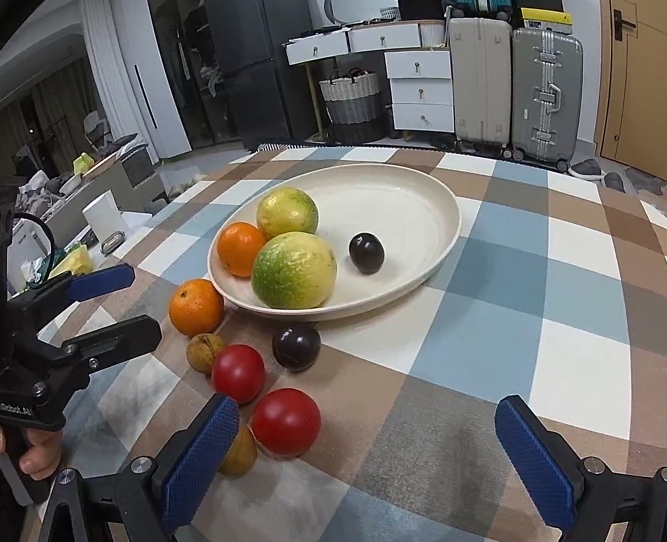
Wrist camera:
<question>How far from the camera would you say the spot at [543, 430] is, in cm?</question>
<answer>7.0 centimeters</answer>
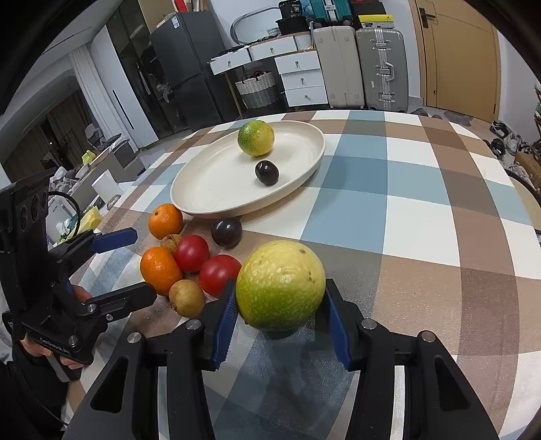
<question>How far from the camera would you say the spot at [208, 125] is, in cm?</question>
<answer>194.2 centimeters</answer>
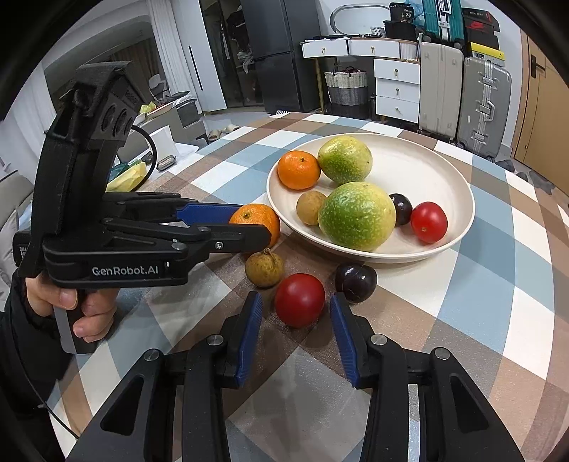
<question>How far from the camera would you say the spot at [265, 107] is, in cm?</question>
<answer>201.3 centimeters</answer>
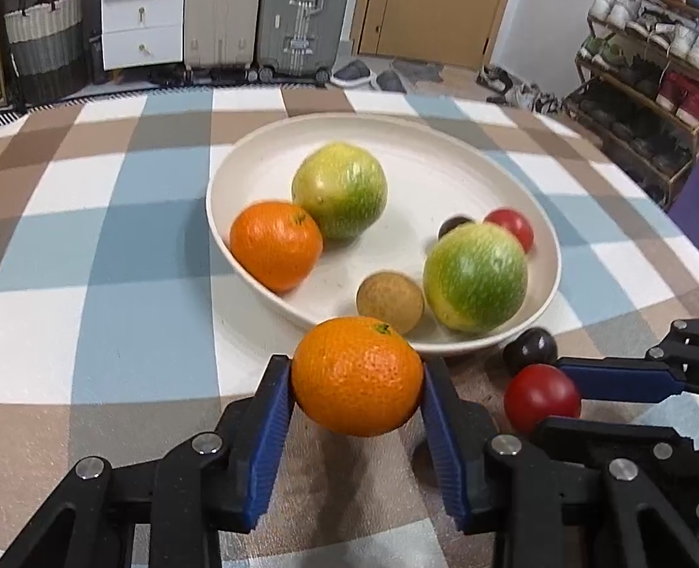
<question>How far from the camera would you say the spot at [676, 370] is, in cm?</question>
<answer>12.2 centimeters</answer>
